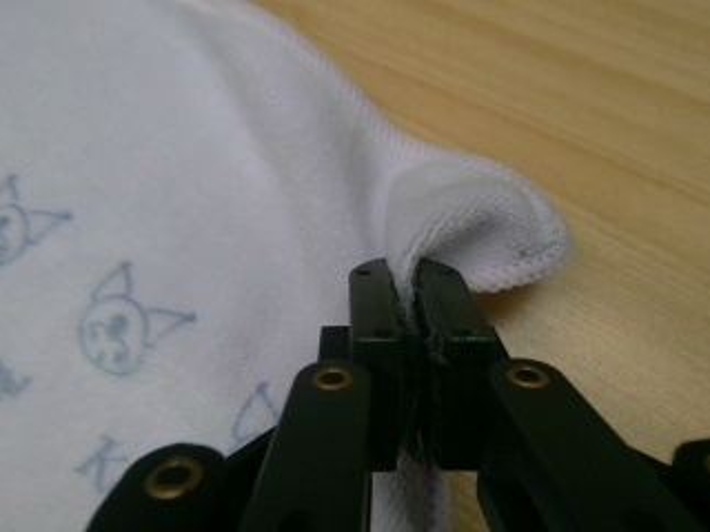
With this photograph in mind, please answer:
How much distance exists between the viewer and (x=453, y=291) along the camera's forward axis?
8.6 cm

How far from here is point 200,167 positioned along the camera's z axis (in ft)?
0.43

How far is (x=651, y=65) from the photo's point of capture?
15.5cm

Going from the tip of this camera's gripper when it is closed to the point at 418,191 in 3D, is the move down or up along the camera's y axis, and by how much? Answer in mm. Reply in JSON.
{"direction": "up", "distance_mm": 24}

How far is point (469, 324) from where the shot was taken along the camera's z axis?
0.249 feet

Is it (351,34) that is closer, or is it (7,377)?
(7,377)

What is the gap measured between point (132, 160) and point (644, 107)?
15.5cm

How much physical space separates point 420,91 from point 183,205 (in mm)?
82

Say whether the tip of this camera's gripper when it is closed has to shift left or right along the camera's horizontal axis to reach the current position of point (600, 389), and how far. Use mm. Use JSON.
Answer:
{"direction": "right", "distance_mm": 48}

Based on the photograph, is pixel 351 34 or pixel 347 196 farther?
pixel 351 34

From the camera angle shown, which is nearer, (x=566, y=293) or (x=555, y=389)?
(x=555, y=389)

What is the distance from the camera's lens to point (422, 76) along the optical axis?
157 millimetres

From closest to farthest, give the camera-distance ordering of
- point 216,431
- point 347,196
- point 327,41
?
point 216,431 < point 347,196 < point 327,41

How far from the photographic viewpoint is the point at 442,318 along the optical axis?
78 mm

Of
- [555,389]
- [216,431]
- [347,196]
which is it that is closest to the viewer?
[555,389]

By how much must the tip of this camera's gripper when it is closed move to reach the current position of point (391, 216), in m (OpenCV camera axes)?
(-0.002, -0.018, 0.001)

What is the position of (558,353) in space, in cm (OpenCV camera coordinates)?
(5.0, 2.2, 11.8)

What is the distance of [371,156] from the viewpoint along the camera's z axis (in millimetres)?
129

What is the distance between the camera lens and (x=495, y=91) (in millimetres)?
153

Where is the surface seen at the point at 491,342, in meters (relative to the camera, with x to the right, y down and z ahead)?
(0.021, 0.012, 0.073)

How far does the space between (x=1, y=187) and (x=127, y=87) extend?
0.05 metres

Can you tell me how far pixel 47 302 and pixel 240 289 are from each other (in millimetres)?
45

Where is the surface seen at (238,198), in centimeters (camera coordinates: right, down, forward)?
(-3.0, -1.7, 12.3)

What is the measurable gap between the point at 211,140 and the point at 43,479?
0.09 m

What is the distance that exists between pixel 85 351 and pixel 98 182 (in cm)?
5.2

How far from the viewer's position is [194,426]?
0.307 ft

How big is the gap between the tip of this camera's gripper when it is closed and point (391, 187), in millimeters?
28
